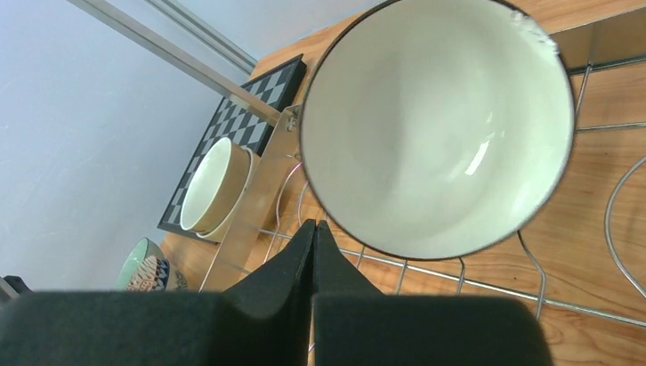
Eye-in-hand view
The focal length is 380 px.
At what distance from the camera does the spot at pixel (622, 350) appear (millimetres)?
165 mm
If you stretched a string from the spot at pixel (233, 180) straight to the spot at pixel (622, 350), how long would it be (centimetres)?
34 cm
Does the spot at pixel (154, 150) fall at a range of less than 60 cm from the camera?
nope
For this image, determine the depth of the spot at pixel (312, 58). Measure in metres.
0.61 m
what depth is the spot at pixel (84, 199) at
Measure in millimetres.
729 mm
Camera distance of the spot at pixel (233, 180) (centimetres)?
40 cm
